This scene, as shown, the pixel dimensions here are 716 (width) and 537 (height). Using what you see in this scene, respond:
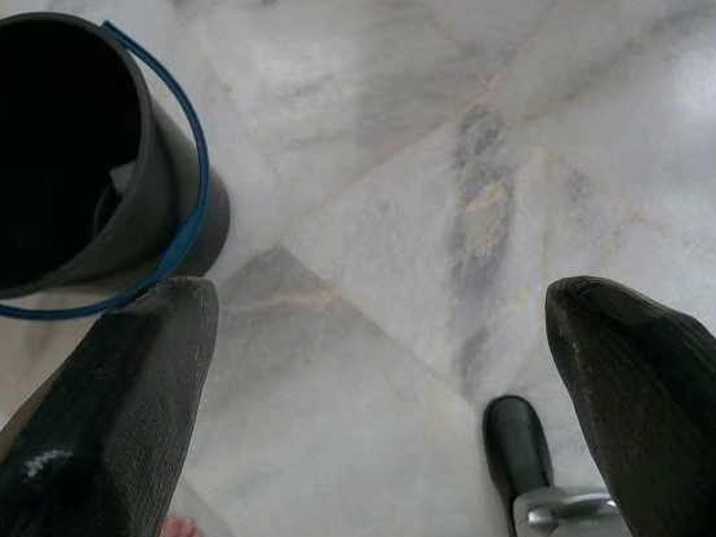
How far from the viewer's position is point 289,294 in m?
0.70

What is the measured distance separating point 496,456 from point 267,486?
0.28 metres

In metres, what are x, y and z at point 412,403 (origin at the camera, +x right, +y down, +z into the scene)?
(0.066, 0.167, 0.654)

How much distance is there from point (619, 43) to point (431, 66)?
0.816 ft

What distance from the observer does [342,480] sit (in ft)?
2.14

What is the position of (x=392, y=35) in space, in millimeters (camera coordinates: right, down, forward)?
(50, -334, 754)

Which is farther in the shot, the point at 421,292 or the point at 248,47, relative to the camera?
the point at 248,47

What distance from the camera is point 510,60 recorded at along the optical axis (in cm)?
71.8

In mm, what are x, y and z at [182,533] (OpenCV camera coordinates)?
(-224, 338, 670)

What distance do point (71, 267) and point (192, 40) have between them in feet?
1.63

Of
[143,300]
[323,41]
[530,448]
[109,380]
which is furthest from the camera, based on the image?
[323,41]

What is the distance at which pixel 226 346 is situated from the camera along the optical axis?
27.81 inches

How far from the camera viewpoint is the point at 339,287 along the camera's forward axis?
27.36 inches

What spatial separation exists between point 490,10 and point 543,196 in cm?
28.3

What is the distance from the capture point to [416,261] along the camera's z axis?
68.5 centimetres

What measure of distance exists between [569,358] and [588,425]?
0.01m

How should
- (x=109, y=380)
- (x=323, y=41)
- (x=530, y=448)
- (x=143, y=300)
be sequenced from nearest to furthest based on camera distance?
1. (x=109, y=380)
2. (x=143, y=300)
3. (x=530, y=448)
4. (x=323, y=41)

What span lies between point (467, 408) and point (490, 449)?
0.173 feet

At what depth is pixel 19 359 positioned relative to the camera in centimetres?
77.0

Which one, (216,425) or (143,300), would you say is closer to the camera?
(143,300)

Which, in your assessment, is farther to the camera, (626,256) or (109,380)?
(626,256)

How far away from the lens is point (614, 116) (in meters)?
0.68

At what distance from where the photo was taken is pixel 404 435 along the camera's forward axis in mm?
650
